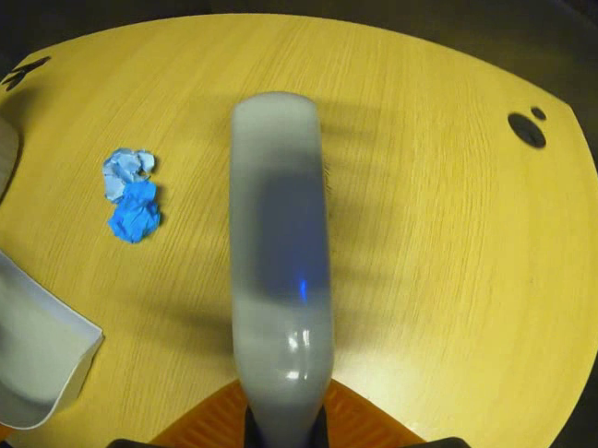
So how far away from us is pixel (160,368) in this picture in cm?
18.3 centimetres
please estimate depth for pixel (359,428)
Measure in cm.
7.4 centimetres
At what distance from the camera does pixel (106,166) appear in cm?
20.3 centimetres
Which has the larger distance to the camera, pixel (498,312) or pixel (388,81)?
pixel (388,81)
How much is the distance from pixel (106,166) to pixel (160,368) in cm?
19.2 centimetres
